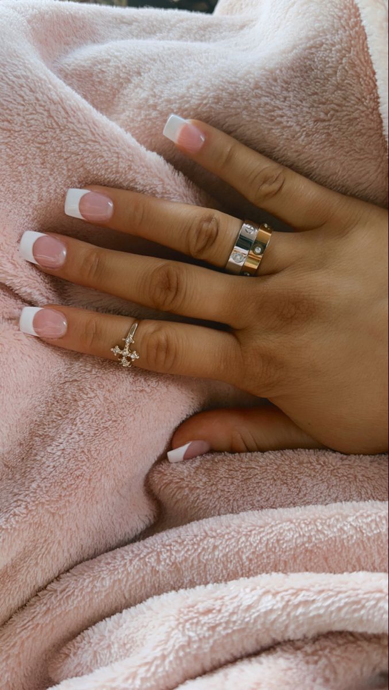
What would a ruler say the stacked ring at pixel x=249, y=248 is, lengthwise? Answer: About 1.9 cm, I think.
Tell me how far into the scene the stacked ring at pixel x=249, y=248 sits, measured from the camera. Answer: It's about 23.5 cm away.
